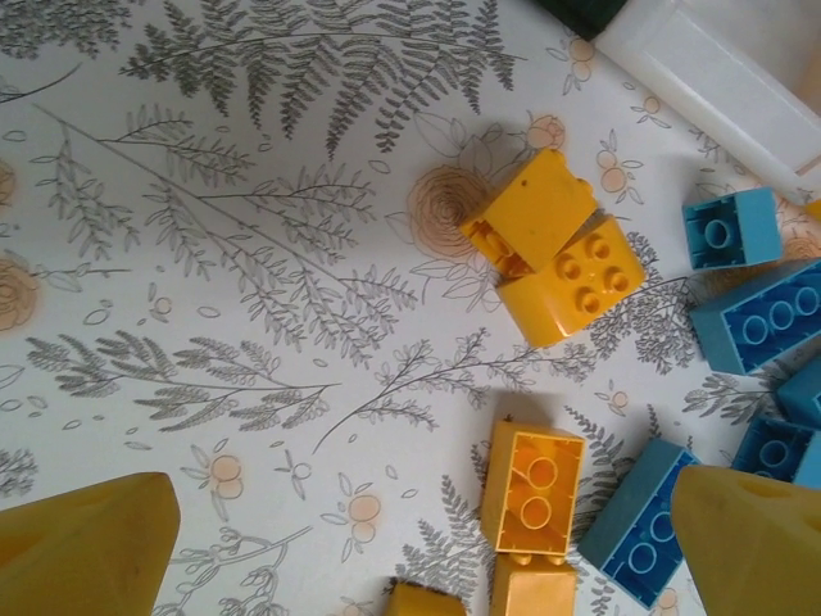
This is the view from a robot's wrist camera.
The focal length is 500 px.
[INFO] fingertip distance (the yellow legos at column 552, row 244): 12.4 cm
